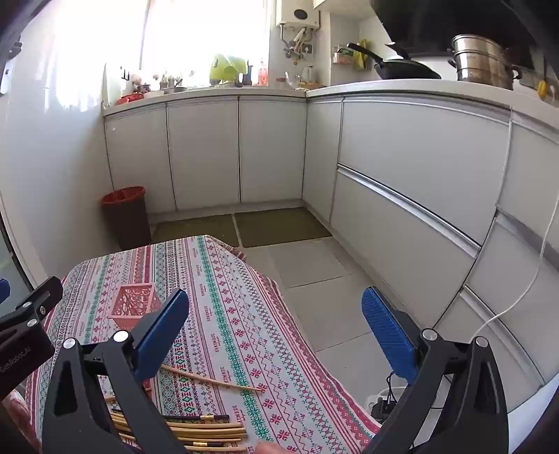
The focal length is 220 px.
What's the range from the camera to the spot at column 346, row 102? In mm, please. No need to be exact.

763 mm.

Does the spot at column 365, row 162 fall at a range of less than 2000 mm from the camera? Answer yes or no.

Yes.

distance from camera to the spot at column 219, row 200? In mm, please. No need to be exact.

1268 mm.

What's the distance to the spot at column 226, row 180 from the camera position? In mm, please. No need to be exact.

1214 mm.

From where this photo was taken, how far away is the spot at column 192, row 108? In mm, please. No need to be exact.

950 mm.

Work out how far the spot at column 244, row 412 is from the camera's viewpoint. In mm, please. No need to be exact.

225 mm.

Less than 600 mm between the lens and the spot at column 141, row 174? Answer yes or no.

No.

